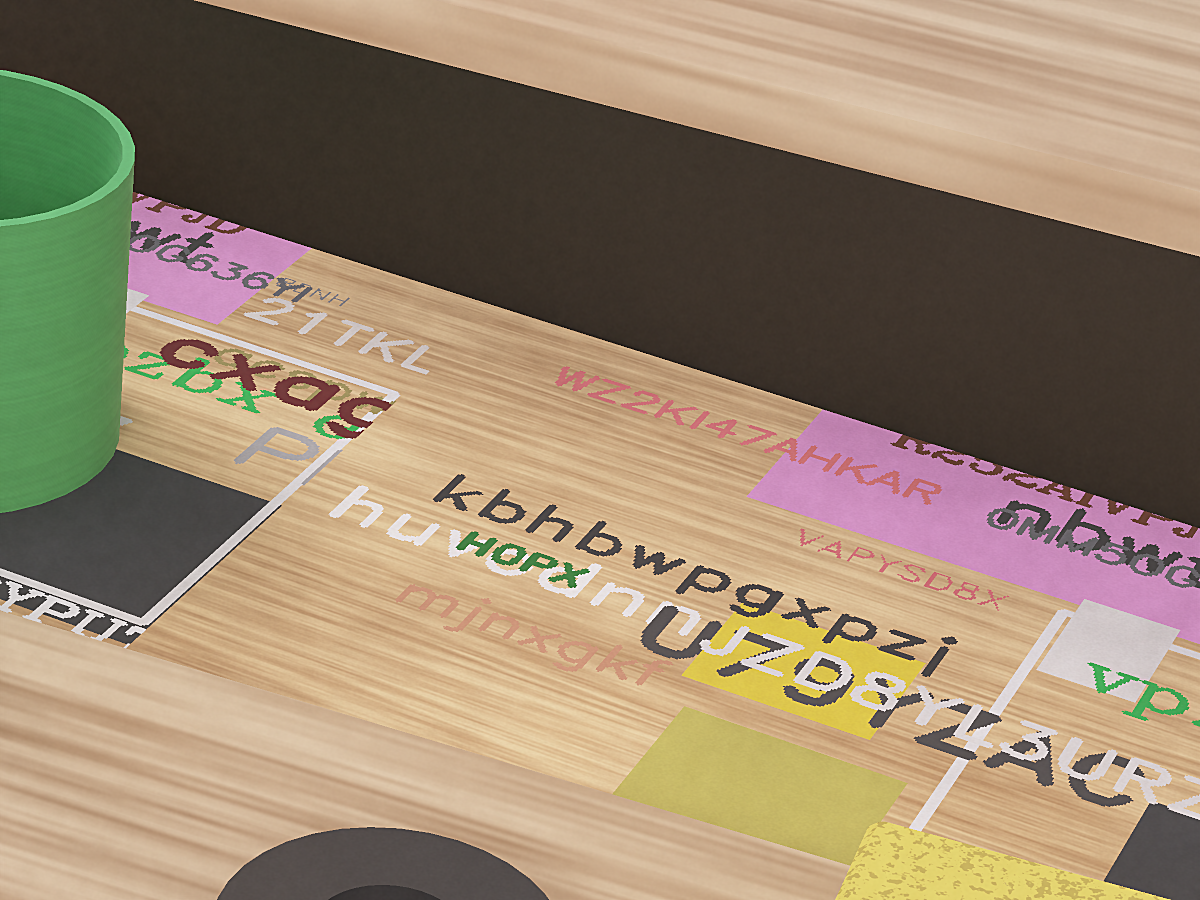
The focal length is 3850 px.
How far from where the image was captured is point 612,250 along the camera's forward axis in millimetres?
1044

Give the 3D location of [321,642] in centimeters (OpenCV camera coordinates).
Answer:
(-6.6, 4.6, 91.3)

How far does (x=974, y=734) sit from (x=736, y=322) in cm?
17.1

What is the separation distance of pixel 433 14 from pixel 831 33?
2.42 inches

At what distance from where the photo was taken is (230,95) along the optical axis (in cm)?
107.4

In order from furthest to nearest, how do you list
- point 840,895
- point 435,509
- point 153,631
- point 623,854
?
1. point 435,509
2. point 153,631
3. point 623,854
4. point 840,895

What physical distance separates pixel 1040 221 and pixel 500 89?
0.15 metres

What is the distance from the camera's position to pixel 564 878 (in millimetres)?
827

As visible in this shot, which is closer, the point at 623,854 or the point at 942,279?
the point at 623,854

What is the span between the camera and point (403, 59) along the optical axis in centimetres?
104.5

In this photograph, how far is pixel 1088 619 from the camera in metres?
0.96

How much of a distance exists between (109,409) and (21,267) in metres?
0.06

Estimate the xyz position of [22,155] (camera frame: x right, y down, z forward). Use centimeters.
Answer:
(-14.8, -7.5, 98.5)

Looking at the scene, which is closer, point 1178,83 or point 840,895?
point 1178,83

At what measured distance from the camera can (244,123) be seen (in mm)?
1076

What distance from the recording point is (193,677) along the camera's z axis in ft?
2.88

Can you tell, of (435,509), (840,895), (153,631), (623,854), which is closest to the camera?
(840,895)

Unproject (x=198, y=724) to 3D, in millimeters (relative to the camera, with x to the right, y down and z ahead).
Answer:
(-90, 61, 861)

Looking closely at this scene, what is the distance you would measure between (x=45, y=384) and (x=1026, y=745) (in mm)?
252

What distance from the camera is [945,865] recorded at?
31.00 inches

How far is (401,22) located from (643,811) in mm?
299

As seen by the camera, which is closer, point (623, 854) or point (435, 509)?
point (623, 854)

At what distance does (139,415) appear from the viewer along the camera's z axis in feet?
3.26
